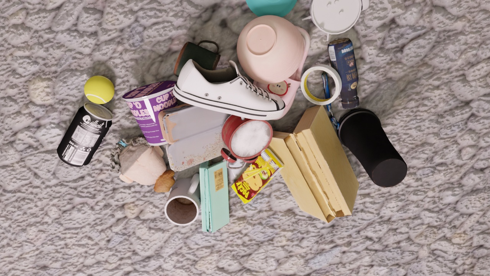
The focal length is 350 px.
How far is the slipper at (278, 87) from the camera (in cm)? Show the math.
Edges: (308, 34), (266, 90)
True size across the line of sight ≈ 16.2 cm
Size in pixels = √((308 - 266)² + (90 - 34)²) = 70 px
Depth = focal length · true size / size in pixels = 350 · 16.2 / 70 = 81.0 cm
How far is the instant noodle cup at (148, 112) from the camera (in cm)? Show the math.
Edges: (153, 83), (153, 145)
True size across the line of sight ≈ 14.4 cm
Size in pixels = 145 - 83 = 62 px
Depth = focal length · true size / size in pixels = 350 · 14.4 / 62 = 81.3 cm
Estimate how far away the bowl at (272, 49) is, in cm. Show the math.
Edges: (236, 43), (309, 43)
True size across the line of sight ≈ 15.4 cm
Size in pixels = 309 - 236 = 73 px
Depth = focal length · true size / size in pixels = 350 · 15.4 / 73 = 73.8 cm
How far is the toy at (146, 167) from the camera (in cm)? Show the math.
Edges: (111, 164), (166, 165)
True size across the line of sight ≈ 13.7 cm
Size in pixels = √((166 - 111)² + (165 - 164)²) = 55 px
Depth = focal length · true size / size in pixels = 350 · 13.7 / 55 = 87.2 cm
